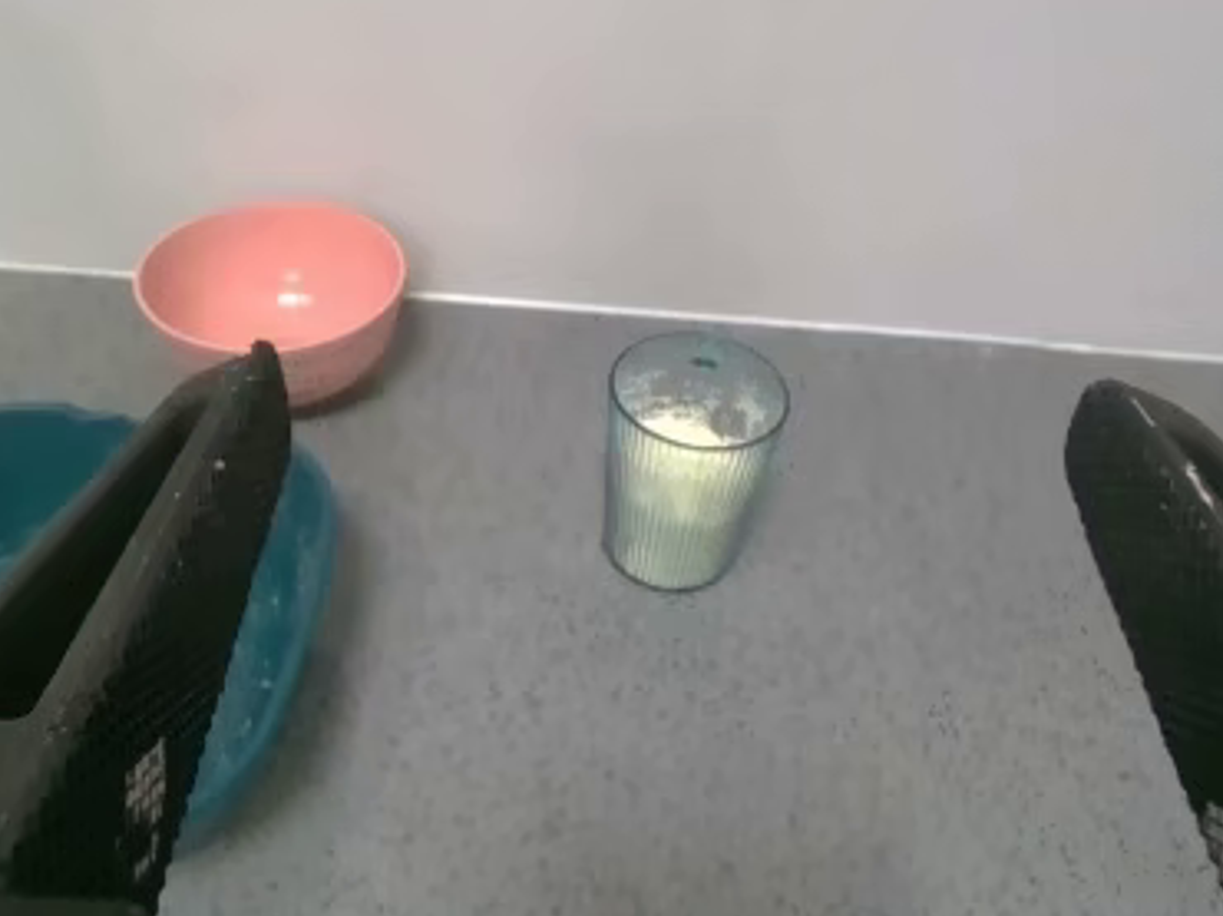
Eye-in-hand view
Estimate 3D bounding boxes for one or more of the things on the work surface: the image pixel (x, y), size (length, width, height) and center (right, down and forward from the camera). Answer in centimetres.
- ribbed glass cup: [695, 421]; [7.9, 7.5, 11.0]; [3.7, 0.9, 53.1] cm

